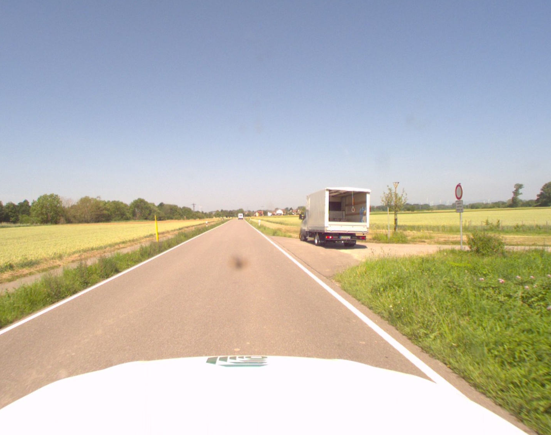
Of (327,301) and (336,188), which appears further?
(336,188)

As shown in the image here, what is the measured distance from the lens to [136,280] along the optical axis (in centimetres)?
928

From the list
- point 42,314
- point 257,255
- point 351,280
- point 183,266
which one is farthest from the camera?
point 257,255

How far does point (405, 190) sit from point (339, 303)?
26049mm

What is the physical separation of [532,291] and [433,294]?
7.03 feet

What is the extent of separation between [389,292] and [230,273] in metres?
4.46

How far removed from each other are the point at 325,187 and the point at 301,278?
9.65 metres

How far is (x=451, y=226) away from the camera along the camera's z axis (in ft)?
127

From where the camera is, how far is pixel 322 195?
18656 mm

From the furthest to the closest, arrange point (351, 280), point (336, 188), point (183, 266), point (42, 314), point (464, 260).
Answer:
1. point (336, 188)
2. point (464, 260)
3. point (183, 266)
4. point (351, 280)
5. point (42, 314)

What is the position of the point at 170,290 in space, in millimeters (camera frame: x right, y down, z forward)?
(-2218, 1510, 7635)

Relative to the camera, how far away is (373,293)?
22.3 ft

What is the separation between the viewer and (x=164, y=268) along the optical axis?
1107 cm

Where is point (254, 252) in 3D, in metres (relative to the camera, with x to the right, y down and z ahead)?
(-0.94, 1.40, 15.14)

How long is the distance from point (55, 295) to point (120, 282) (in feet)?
6.11

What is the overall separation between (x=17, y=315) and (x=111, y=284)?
9.48ft

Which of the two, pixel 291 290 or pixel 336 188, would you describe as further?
pixel 336 188

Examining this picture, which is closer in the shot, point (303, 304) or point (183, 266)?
point (303, 304)

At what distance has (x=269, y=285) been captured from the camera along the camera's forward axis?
319 inches

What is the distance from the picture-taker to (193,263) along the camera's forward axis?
1209 cm

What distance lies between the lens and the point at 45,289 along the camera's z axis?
23.4 feet

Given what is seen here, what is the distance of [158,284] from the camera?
28.0 ft

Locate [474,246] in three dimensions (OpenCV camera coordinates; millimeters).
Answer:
(6880, 989, 14155)
